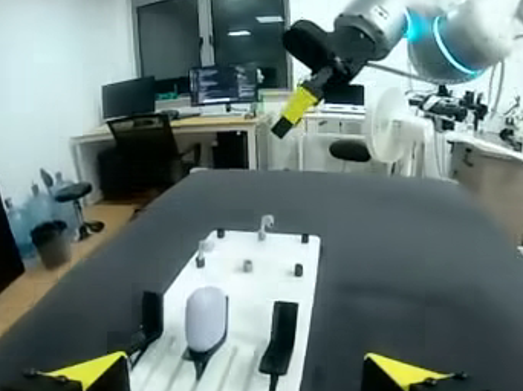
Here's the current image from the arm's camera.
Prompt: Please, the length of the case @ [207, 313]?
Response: About 0.053 meters

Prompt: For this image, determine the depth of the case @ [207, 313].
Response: About 0.242 meters

